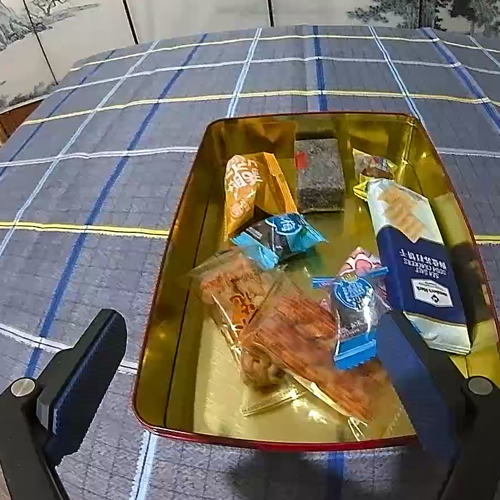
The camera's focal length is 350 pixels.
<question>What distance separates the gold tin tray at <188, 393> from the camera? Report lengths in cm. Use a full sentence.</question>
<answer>The gold tin tray at <188, 393> appears at a camera distance of 18.4 centimetres.</answer>
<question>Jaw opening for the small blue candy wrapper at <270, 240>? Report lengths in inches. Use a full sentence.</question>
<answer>The estimated width of the small blue candy wrapper at <270, 240> is 1.2 inches.</answer>
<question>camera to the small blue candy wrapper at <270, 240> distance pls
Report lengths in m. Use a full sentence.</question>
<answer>The estimated depth of the small blue candy wrapper at <270, 240> from the camera is 0.224 metres.</answer>
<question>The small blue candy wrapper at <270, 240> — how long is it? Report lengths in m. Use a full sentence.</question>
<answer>At full length, the small blue candy wrapper at <270, 240> measures close to 0.044 metres.</answer>
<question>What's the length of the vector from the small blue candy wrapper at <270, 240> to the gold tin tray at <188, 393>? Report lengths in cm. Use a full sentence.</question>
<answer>distance from the small blue candy wrapper at <270, 240> to the gold tin tray at <188, 393> is roughly 10.7 centimetres</answer>
